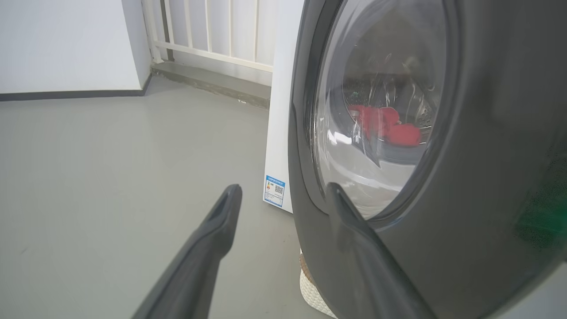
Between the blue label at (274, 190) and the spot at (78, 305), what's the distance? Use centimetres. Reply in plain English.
A straight line from the blue label at (274, 190) to the spot at (78, 305) would be 51.1 centimetres long.
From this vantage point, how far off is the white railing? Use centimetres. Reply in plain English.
Along the camera's viewing axis, the white railing is 119.4 centimetres out.
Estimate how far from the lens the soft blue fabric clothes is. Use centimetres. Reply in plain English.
I can't tell, because I don't see any soft blue fabric clothes.
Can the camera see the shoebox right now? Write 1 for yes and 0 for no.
0
